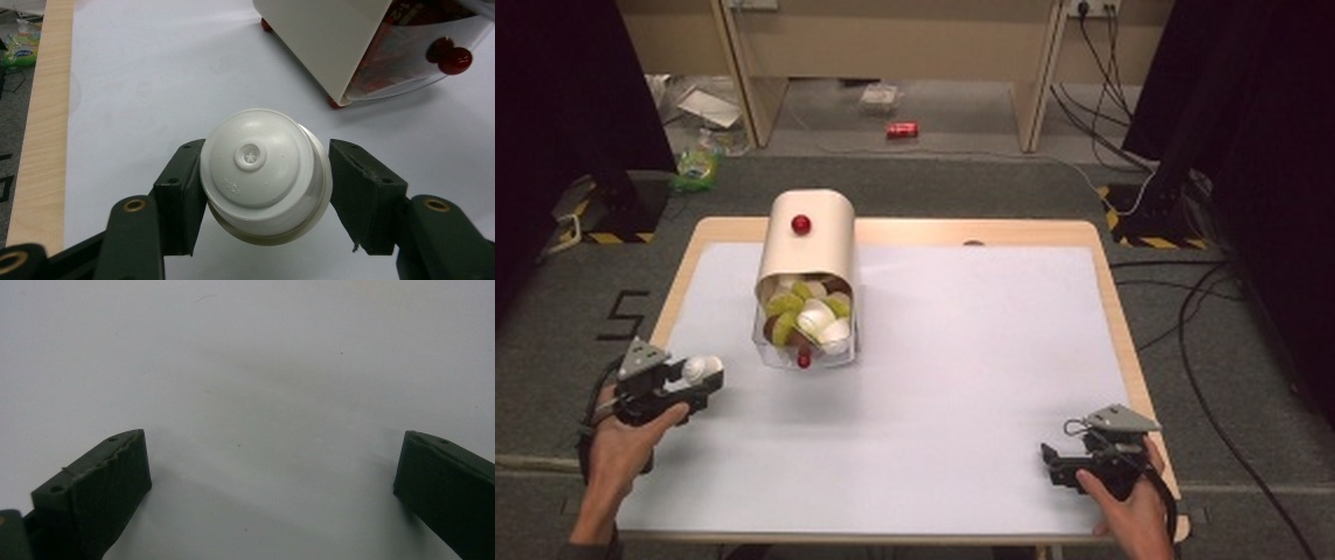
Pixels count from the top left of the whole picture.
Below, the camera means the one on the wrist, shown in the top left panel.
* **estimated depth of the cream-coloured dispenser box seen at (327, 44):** 18 centimetres
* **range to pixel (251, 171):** 8 centimetres
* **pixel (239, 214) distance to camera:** 8 centimetres
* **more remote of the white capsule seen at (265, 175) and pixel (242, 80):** Pixel (242, 80)
